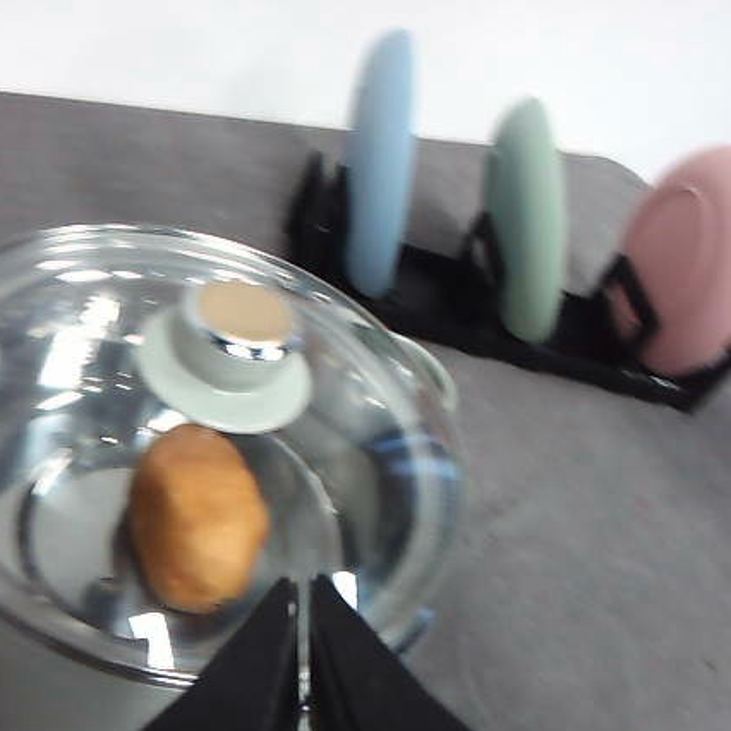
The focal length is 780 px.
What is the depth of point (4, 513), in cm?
37.8
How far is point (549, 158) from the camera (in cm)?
57.2
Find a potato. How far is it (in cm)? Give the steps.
Pixel: (198, 515)
Endpoints: (165, 435), (227, 600)
Apparent size = sqrt((227 - 165)^2 + (600 - 435)^2) = 176 px
True size: about 8.0 cm
Depth = focal length * true size / apparent size = 780 * 8.0 / 176 = 35.5 cm
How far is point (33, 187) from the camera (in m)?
0.631
